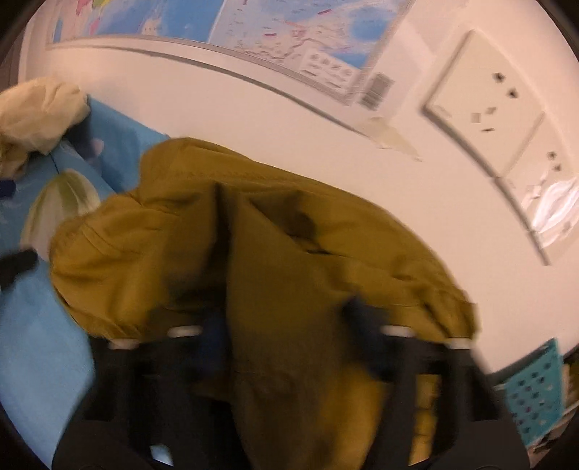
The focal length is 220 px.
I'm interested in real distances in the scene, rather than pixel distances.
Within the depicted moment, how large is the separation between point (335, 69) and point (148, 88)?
0.213m

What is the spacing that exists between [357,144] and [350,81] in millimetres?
53

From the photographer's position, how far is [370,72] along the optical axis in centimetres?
12.5

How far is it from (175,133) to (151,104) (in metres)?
0.056

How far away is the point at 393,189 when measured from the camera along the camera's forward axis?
178 mm

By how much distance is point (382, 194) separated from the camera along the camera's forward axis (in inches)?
7.27

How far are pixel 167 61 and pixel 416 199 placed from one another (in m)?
0.288

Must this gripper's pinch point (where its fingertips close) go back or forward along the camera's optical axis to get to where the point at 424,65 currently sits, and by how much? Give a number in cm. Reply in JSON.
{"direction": "back", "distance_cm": 2.5}

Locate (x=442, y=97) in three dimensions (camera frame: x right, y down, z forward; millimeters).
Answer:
(115, -101, 113)

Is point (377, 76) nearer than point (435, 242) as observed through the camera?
Yes

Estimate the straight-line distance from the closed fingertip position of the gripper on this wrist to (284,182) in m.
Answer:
0.080

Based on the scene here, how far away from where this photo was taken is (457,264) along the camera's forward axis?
18.3cm

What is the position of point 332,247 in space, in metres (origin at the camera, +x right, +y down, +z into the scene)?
(0.028, 0.010, 0.140)

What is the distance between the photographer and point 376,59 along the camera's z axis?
4.58 inches

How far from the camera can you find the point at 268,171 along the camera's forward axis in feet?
0.547

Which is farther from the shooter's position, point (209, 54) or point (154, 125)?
point (154, 125)

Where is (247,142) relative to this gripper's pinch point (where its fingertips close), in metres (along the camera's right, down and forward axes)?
(-0.040, -0.122, 0.069)

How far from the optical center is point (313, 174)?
19.7cm

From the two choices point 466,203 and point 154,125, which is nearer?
point 466,203

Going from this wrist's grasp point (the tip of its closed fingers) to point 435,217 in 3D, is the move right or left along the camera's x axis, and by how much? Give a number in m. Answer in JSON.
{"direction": "right", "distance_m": 0.136}

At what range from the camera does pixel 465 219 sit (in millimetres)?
162

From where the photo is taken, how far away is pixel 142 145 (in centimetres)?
19.7

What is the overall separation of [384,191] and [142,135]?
0.266 meters

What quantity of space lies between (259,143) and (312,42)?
4.18 inches

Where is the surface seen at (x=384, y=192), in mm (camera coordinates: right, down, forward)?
(85, -36, 183)
